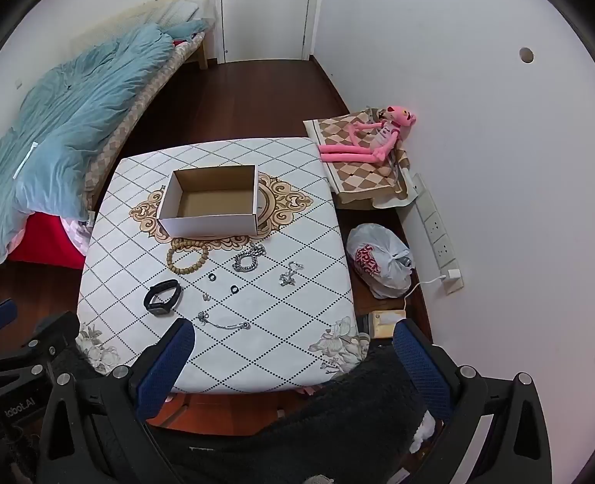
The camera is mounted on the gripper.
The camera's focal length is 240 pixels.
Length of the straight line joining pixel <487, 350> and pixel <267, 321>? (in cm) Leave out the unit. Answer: 63.2
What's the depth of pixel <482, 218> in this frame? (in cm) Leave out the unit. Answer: 51.3
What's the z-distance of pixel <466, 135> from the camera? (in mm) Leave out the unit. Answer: 516
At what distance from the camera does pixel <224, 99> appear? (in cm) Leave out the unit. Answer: 149.3
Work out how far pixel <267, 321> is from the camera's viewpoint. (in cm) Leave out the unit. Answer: 38.2
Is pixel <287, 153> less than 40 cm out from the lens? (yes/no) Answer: no
